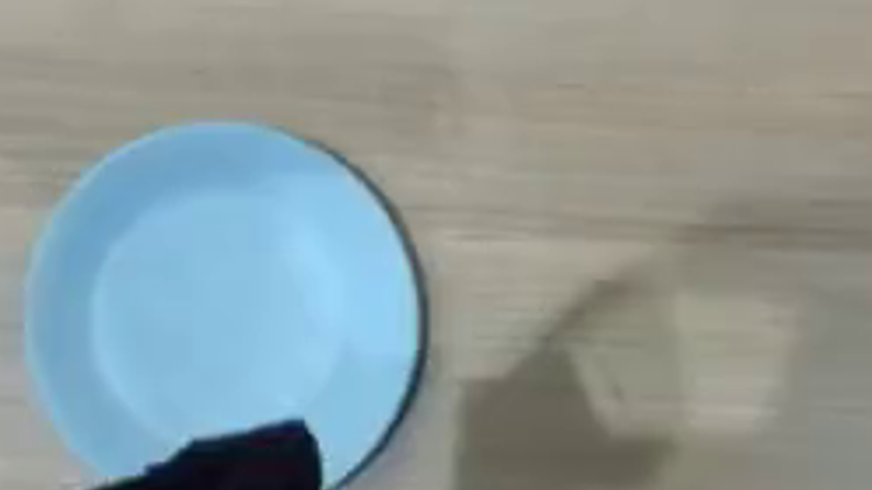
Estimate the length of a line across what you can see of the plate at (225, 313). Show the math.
Physical span ~ 11.6 cm
Edge pixels: (26, 294), (425, 312)
Span in the image = sqrt((425 - 26)**2 + (312 - 294)**2) = 399 px
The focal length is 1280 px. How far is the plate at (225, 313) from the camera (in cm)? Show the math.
Depth = focal length * physical span / span in the image = 1280 * 11.6 / 399 = 37.2 cm
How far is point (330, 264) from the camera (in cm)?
37.1
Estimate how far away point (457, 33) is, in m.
0.37
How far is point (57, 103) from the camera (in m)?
0.38
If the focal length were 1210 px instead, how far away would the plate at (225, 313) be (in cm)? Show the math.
Depth = focal length * physical span / span in the image = 1210 * 11.6 / 399 = 35.2 cm
